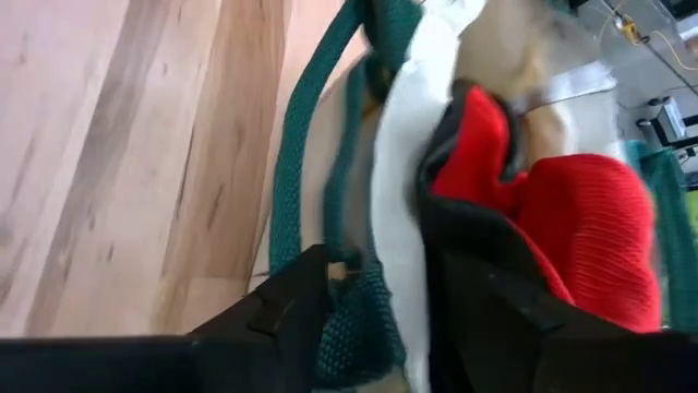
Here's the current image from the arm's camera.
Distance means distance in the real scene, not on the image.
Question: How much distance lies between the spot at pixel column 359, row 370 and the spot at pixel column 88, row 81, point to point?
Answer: 19.4 centimetres

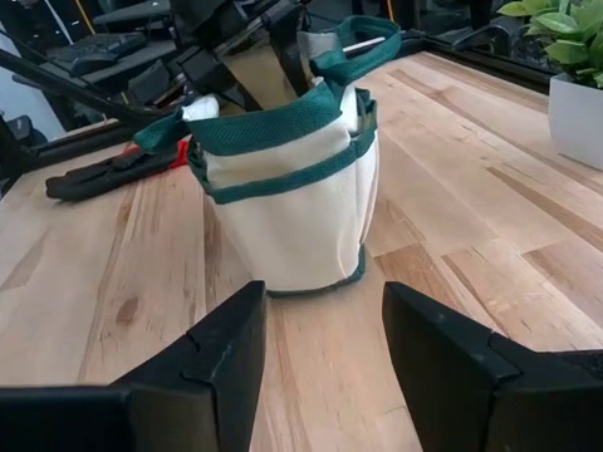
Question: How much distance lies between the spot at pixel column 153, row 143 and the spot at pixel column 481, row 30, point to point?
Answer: 58.2 centimetres

